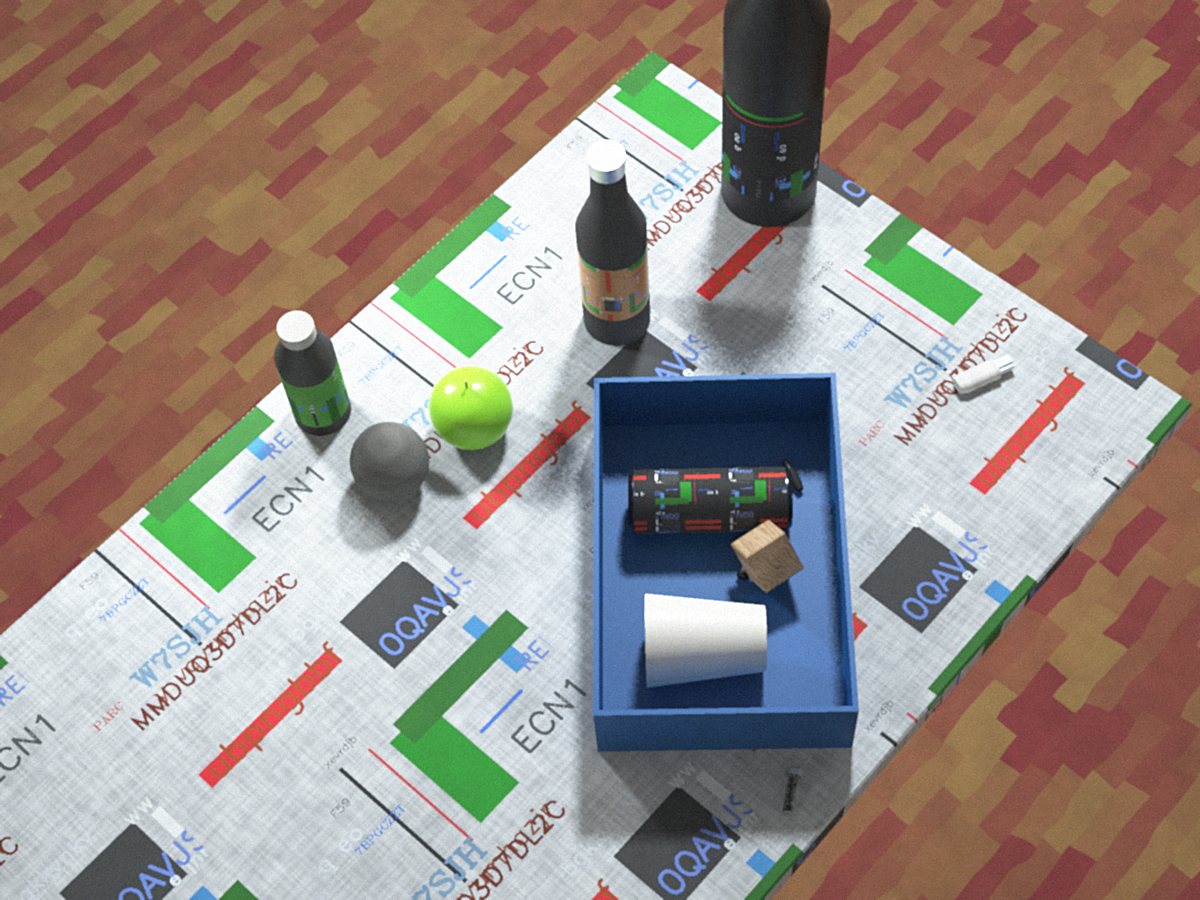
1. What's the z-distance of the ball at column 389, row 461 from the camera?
Approx. 1.63 m
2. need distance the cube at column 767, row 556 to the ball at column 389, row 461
Approx. 0.32 m
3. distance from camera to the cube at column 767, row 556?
Approx. 1.58 m
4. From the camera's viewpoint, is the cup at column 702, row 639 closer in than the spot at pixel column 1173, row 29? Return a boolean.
True
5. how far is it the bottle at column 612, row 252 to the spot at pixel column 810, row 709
Approx. 0.41 m
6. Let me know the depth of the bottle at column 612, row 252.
Approx. 1.63 m
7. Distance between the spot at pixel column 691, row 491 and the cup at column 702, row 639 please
Approx. 0.14 m
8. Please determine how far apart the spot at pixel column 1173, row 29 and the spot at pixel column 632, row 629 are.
Approx. 1.92 m
